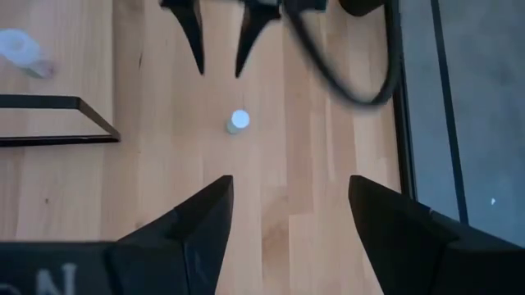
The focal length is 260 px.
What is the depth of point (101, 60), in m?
0.354
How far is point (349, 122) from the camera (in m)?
0.509
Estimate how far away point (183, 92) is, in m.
0.424
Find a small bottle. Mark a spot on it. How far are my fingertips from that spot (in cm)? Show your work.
Where the fingertips would meet: at (289, 191), depth ≈ 10.9 cm
Small bottle: at (20, 50), depth ≈ 27.7 cm
Forward = object depth - fingertip depth = 27.7 - 10.9 = 16.8 cm
Right of the fingertips ≈ -27.0 cm
Down from the fingertips ≈ -12.1 cm
Distance = sqrt(forward^2 + right^2 + down^2) = sqrt(16.8^2 + (-27.0)^2 + (-12.1)^2) = 34.0 cm
